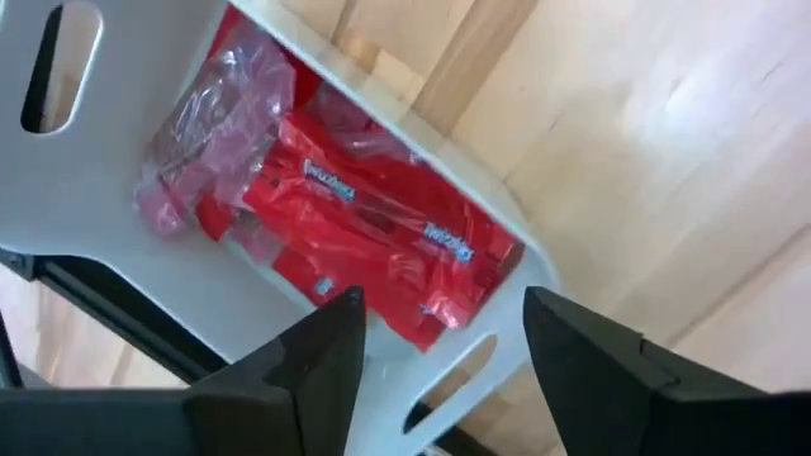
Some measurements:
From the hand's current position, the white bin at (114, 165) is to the left.
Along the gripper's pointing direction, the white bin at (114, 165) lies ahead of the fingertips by 9.8 centimetres.
